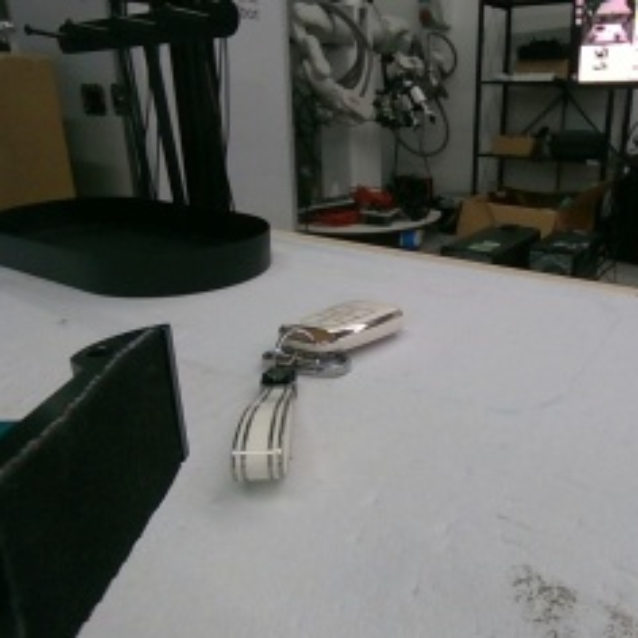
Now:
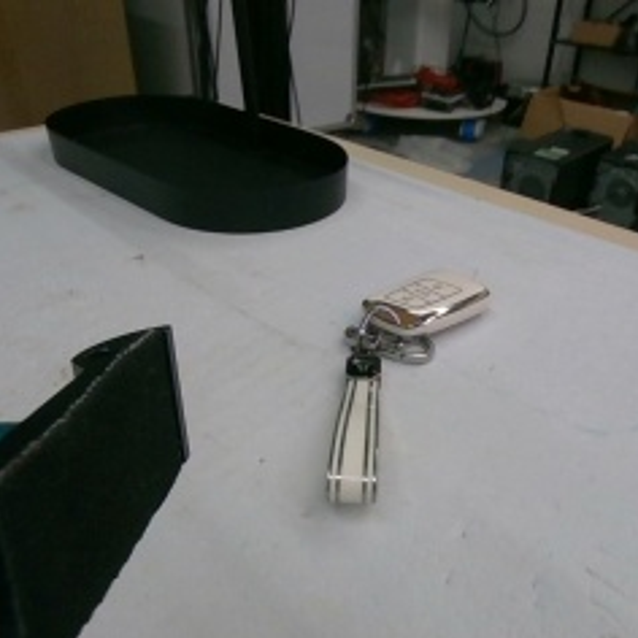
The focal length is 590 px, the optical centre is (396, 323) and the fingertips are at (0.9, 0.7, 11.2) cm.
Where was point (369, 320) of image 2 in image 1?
[284, 341]
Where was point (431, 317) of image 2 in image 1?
[346, 334]
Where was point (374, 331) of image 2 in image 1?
[290, 350]
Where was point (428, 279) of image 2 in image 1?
[343, 306]
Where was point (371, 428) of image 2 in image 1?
[279, 411]
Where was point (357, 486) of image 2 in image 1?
[262, 459]
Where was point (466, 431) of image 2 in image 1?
[380, 421]
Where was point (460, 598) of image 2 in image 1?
[371, 551]
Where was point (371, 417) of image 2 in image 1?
[280, 404]
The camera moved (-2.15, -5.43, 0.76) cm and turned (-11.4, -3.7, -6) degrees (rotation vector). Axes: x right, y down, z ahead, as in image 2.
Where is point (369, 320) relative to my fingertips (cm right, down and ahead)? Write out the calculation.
Same point in image 1: (284, 341)
Lens distortion: small
With the camera's turn undone = (284, 341) rotated by (11.4, 3.7, 6) degrees = (327, 213)
Disparity in y = 213 − 320 = -107 px
Pixels from centre = 213 − 323 = -110 px
Depth = (focal length × move down − pixels from centre × move ahead) ÷ disparity = (590 × (-5.43) − (-110) × 0.76) ÷ (-107) = (-3203.7 − (-83.6)) ÷ (-107) = -3120.1 ÷ (-107) = 29.2 cm
Right of the camera = (x − centre x) × depth ÷ focal length = (369 − 396) × 29.2 ÷ 590 = -1.3 cm
Down from the camera = (y − centre y) × depth ÷ focal length = (320 − 323) × 29.2 ÷ 590 = -0.1 cm
Offset = (right, down, depth) − fingertips = (-1.3, -0.1, 29.2) − (0.9, 0.7, 11.2) = (-2.2, -0.8, 18.0) cm
Between the fingers? no
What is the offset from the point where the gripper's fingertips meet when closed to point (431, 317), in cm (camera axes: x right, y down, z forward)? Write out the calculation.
Same point in image 1: (346, 334)
Lens distortion: small
With the camera's turn undone = (346, 334) rotated by (11.4, 3.7, 6) degrees = (389, 212)
Disparity in y = 212 − 317 = -105 px
Pixels from centre = 212 − 323 = -111 px
Depth = (focal length × move down − pixels from centre × move ahead) ÷ disparity = (590 × (-5.43) − (-111) × 0.76) ÷ (-105) = (-3203.7 − (-84.36)) ÷ (-105) = -3119.34 ÷ (-105) = 29.7 cm
Right of the camera = (x − centre x) × depth ÷ focal length = (431 − 396) × 29.7 ÷ 590 = 1.8 cm
Down from the camera = (y − centre y) × depth ÷ focal length = (317 − 323) × 29.7 ÷ 590 = -0.3 cm
Offset = (right, down, depth) − fingertips = (1.8, -0.3, 29.7) − (0.9, 0.7, 11.2) = (0.9, -1.0, 18.5) cm
Between the fingers? no
